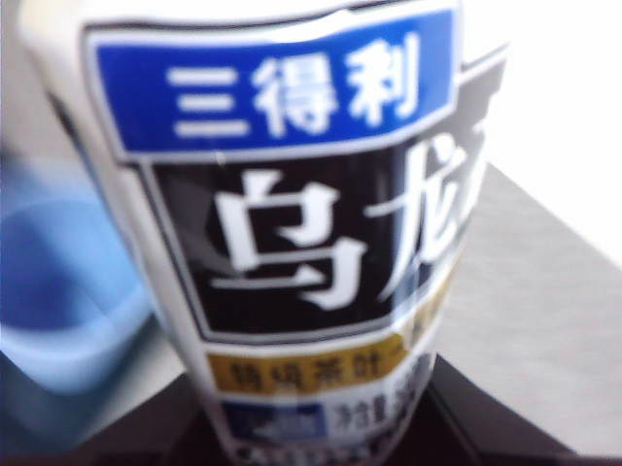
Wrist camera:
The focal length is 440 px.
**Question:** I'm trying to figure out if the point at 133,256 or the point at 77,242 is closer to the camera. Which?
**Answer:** point at 133,256

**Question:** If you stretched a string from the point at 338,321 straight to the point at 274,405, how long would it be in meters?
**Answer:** 0.018

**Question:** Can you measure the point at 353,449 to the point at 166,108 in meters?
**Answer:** 0.059

